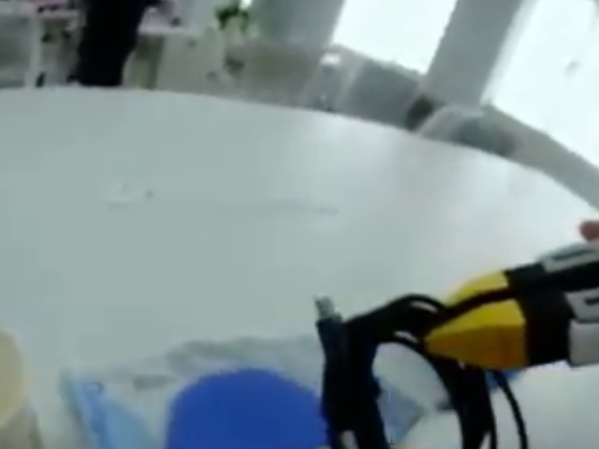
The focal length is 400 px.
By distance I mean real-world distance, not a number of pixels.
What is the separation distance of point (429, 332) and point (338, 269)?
257mm

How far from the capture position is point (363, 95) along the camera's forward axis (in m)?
2.563

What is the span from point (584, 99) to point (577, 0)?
0.757 meters

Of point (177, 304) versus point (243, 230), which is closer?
point (177, 304)

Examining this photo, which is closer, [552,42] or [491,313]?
[491,313]

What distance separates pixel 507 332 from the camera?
14.5 cm

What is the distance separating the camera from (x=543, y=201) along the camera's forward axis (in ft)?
3.678

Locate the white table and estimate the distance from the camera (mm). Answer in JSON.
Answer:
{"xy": [175, 199], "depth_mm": 468}

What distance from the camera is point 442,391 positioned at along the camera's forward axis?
0.284m

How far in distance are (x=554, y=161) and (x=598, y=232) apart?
249.4cm

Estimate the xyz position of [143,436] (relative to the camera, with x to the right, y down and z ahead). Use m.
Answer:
(-0.093, 0.114, 0.192)

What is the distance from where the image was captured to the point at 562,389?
12.90 inches

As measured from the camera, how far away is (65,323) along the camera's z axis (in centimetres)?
26.0

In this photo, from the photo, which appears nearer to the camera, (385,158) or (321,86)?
(385,158)

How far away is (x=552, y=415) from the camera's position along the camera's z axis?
290 mm

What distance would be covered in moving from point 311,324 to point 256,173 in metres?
0.326

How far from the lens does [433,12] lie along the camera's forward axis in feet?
10.098

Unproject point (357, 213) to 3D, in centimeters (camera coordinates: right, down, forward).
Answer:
(8.2, -1.7, 57.0)

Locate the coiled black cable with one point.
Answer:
(395, 408)
